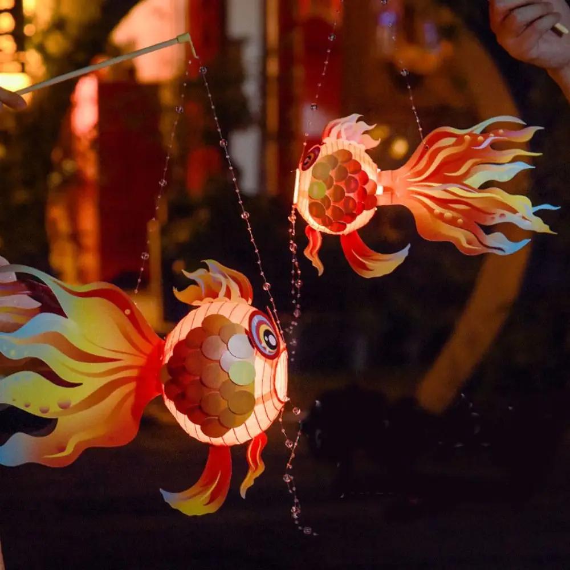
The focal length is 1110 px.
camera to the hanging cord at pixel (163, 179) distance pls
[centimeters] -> 180 centimeters
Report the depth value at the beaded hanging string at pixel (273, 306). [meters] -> 1.76 meters
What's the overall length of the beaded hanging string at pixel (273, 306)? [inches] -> 30 inches
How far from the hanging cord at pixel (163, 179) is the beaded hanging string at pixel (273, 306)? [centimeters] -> 28 centimeters
